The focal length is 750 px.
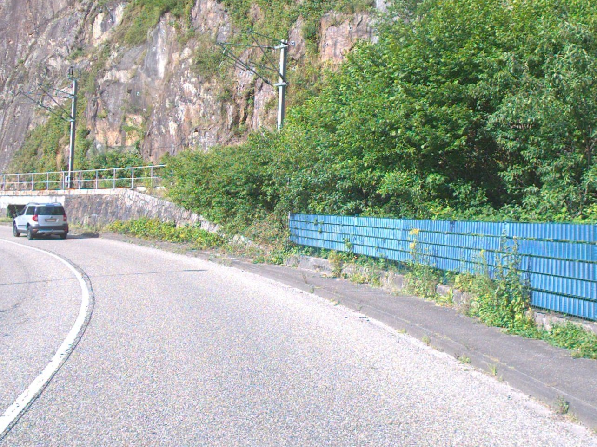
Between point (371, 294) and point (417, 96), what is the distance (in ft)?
16.2

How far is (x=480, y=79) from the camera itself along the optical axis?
52.1 ft

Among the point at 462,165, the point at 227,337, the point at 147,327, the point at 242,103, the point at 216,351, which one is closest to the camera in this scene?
the point at 216,351

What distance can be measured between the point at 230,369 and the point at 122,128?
49.3 m

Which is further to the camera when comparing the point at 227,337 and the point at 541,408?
the point at 227,337

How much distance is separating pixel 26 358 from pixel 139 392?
234cm

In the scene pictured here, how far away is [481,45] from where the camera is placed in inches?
603

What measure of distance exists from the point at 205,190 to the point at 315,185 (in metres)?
10.2

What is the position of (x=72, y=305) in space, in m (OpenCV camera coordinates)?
(-4.02, 1.38, 13.30)

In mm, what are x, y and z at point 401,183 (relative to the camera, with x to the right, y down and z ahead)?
(2180, -809, 15895)

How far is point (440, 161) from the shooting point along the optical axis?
1762 centimetres

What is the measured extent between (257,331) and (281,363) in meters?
2.20

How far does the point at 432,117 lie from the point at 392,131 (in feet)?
3.27

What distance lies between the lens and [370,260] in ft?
53.4

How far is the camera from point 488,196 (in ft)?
61.4

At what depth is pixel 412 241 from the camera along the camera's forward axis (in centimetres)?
1436

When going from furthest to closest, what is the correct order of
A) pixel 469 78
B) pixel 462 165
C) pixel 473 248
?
1. pixel 462 165
2. pixel 469 78
3. pixel 473 248

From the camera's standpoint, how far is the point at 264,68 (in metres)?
37.0

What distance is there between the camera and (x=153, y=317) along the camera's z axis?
11597 mm

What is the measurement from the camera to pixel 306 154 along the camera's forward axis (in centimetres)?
2064

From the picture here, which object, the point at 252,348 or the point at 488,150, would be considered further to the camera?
the point at 488,150

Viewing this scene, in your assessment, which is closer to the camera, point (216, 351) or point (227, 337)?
point (216, 351)

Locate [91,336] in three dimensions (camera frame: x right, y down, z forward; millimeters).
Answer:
(-2730, 1422, 9912)
